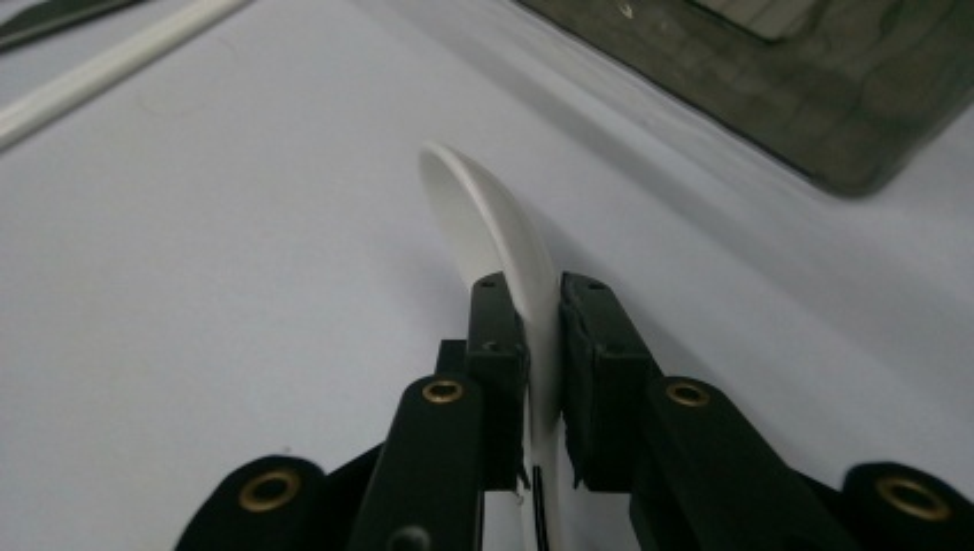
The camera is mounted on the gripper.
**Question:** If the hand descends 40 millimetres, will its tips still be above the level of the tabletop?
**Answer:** no

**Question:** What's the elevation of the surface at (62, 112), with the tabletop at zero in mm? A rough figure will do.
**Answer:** 0 millimetres

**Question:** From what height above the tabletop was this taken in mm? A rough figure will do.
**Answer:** 124 millimetres

